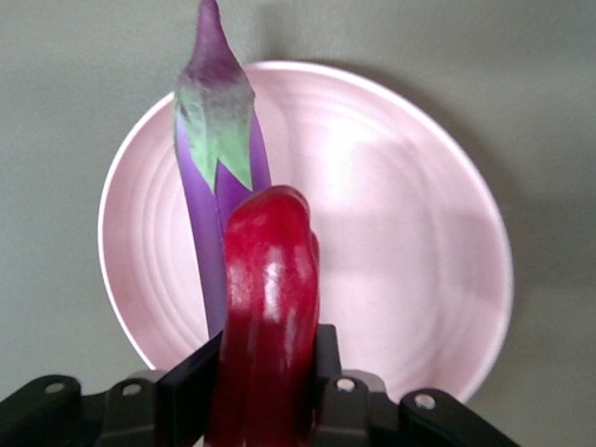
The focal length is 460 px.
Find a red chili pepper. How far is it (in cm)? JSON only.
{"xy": [259, 420], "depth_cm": 11.9}
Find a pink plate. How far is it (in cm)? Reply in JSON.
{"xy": [418, 283], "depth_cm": 22.0}
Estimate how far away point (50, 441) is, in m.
0.096
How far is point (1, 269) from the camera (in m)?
0.297
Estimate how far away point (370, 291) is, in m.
0.228
